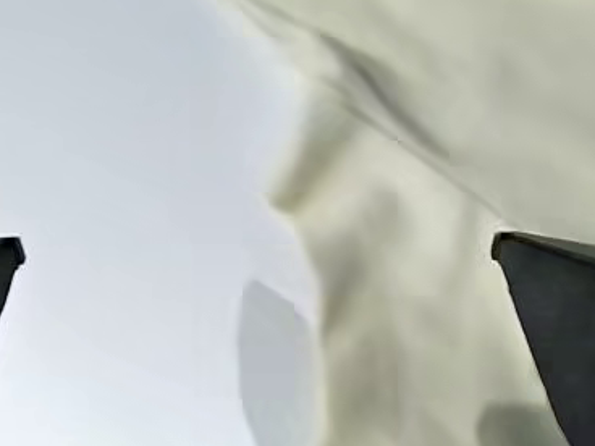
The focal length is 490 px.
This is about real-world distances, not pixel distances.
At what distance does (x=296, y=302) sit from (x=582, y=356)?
0.091 metres

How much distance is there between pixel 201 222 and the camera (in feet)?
0.580

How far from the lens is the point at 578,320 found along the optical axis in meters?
0.076

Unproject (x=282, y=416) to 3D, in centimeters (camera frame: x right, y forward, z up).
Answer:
(-0.4, 13.8, -5.6)

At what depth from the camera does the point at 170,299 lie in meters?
0.165

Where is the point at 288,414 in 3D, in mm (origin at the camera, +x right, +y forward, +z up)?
(-3, 138, -55)

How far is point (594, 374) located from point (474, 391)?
60 millimetres

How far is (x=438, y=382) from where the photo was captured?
13.2 cm

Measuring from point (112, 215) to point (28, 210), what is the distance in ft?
0.138

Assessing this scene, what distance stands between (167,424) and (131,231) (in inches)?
2.85

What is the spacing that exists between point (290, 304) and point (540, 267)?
8.4 centimetres

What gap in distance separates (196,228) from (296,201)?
3.8 cm

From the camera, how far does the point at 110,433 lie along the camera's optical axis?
14.9 cm

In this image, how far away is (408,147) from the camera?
0.169 m

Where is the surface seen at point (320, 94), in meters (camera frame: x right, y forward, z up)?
(0.009, 0.190, 0.049)

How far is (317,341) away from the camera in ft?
0.479

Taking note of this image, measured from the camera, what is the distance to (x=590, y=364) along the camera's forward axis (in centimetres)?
7.3

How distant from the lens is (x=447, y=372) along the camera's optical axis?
13.2 centimetres
